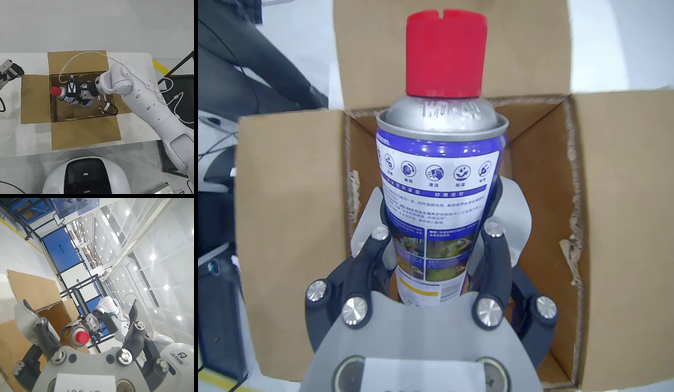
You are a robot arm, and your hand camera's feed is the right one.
1. Camera-to-blue spray can at column 439, row 167 range, in centimeters? Leave out the unit.
7.1
2. is the spot at pixel column 362, row 142 nearer to camera compared to the spot at pixel column 445, row 95
No
3. How far from the camera would you say the spot at pixel column 265, row 180 is, in centimeters? Leave out the unit.
18.0
4. the depth at the spot at pixel column 477, row 106, in centimeters? Leave out the unit.
7.4
